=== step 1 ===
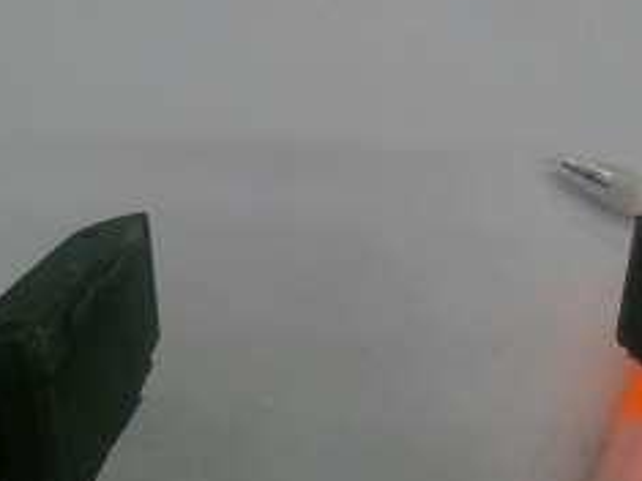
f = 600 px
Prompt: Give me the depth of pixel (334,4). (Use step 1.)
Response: 0.207 m

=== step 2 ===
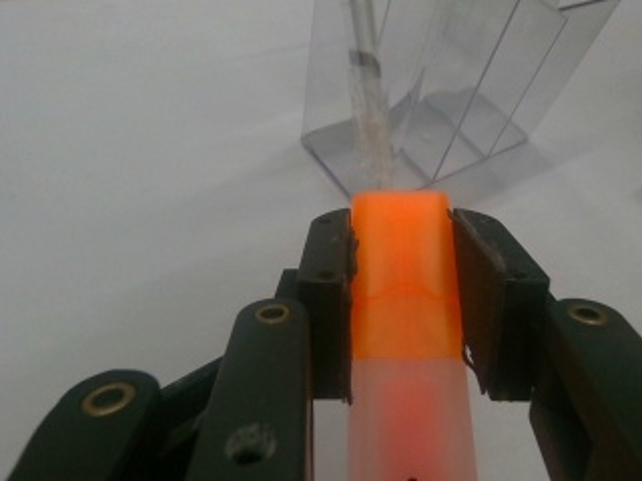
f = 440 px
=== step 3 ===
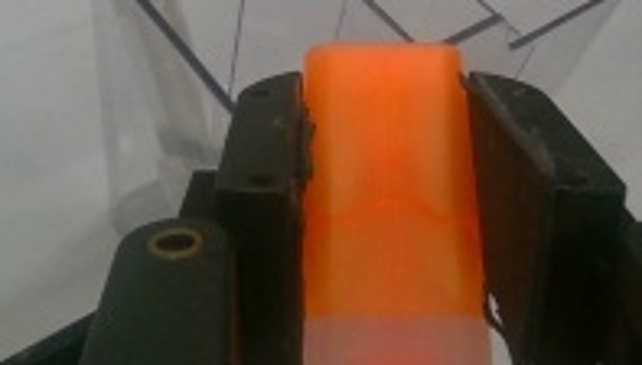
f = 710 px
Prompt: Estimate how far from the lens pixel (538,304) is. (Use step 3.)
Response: 0.079 m

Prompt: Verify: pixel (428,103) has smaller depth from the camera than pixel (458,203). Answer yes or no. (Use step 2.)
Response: yes

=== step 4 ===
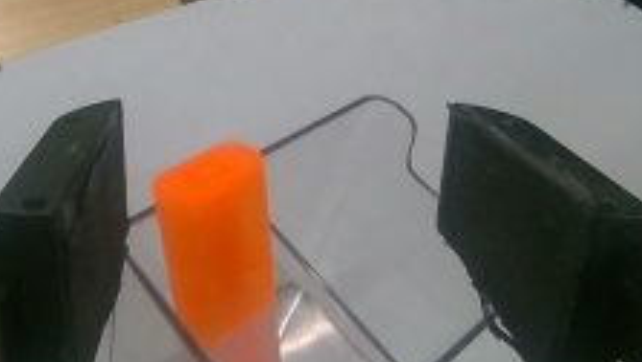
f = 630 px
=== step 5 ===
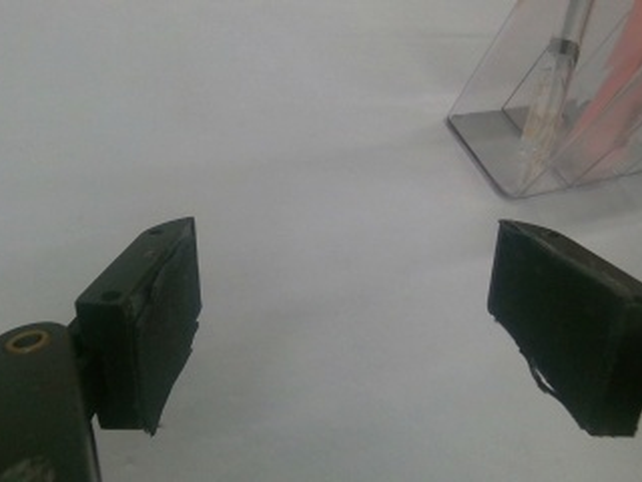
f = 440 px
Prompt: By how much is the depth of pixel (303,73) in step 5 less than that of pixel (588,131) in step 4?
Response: 0.137 m

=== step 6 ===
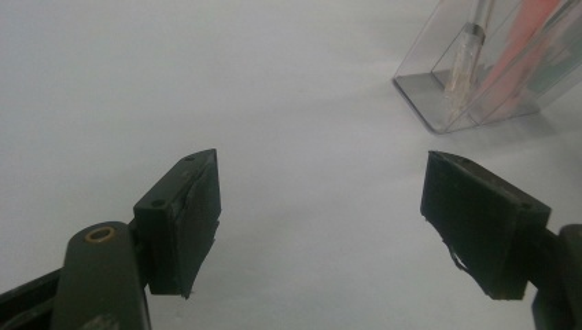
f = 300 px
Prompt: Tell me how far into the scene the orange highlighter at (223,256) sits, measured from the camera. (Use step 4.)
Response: 0.131 m

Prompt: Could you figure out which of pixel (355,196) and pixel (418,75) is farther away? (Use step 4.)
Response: pixel (418,75)

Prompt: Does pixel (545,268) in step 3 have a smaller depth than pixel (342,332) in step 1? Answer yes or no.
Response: yes

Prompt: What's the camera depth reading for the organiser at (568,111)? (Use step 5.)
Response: 0.185 m

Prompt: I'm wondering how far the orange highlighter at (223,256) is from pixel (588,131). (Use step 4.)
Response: 0.286 m

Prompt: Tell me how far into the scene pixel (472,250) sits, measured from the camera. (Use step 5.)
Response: 0.187 m

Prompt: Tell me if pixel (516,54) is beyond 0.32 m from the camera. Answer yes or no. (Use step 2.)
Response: no

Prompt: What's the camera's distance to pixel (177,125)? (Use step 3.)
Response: 0.151 m

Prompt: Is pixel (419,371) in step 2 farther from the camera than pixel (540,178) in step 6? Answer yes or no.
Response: no

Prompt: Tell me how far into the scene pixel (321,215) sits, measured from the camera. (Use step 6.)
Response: 0.151 m

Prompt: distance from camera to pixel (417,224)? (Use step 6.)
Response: 0.161 m

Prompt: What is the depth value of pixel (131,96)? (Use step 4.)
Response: 0.286 m

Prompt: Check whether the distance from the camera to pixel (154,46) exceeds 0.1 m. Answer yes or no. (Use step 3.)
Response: yes

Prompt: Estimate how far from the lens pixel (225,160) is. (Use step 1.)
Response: 0.165 m

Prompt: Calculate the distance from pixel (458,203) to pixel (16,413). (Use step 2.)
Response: 0.190 m

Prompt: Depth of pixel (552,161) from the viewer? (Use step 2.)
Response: 0.242 m

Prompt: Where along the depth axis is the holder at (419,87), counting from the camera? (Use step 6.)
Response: 0.218 m

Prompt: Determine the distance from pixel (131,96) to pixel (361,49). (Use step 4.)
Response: 0.136 m

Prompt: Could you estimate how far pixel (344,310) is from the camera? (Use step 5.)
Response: 0.154 m

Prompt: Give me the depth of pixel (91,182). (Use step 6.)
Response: 0.134 m

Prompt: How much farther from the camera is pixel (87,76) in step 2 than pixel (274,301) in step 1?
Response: 0.092 m

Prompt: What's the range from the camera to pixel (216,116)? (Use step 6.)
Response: 0.171 m

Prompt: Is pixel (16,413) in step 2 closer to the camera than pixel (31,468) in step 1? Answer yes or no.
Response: no

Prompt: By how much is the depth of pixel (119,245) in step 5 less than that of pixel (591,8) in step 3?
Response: 0.028 m

